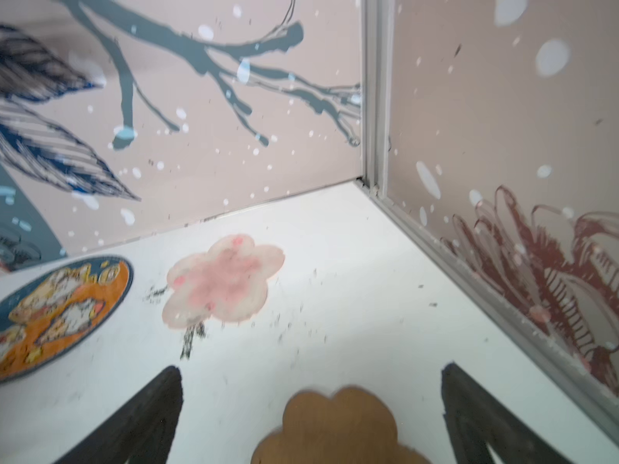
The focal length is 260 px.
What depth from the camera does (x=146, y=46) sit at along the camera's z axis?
36.0 cm

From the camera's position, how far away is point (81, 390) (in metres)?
0.24

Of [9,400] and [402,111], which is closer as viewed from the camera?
[9,400]

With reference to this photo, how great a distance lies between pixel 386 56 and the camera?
1.335 ft

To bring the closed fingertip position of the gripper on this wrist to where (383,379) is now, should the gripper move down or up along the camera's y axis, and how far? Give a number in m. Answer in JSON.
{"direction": "down", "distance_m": 0.066}

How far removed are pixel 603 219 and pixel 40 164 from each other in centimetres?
66.2

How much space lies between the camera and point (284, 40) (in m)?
0.40

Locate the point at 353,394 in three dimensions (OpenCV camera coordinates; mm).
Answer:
(34, 119, 205)

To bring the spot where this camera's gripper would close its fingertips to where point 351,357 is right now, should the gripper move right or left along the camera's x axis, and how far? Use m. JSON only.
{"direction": "right", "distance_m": 0.038}

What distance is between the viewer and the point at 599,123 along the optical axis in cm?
18.6

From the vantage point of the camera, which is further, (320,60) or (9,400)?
(320,60)

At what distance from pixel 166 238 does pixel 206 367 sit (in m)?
0.25

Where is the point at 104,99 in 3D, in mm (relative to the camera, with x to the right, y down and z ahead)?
(-296, -179, 375)

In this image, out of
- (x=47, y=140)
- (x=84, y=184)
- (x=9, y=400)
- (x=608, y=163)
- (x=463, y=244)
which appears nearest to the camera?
(x=608, y=163)

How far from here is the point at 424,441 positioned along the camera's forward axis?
0.608 feet

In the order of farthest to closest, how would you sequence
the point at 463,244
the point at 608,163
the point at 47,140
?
the point at 47,140
the point at 463,244
the point at 608,163

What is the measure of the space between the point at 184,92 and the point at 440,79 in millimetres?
362

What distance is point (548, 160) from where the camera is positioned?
0.23 m

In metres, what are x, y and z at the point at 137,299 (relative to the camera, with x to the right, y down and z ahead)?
(-0.213, 0.078, 0.324)

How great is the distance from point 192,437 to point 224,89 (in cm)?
41.6

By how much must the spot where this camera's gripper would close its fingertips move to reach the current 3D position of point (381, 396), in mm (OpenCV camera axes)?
(57, 73, 115)

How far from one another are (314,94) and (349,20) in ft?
0.37

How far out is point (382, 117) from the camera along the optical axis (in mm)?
459

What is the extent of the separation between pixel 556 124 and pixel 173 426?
0.31 metres

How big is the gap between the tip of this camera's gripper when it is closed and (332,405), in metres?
0.13

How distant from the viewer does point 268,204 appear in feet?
1.59

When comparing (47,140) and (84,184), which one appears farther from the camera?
(84,184)
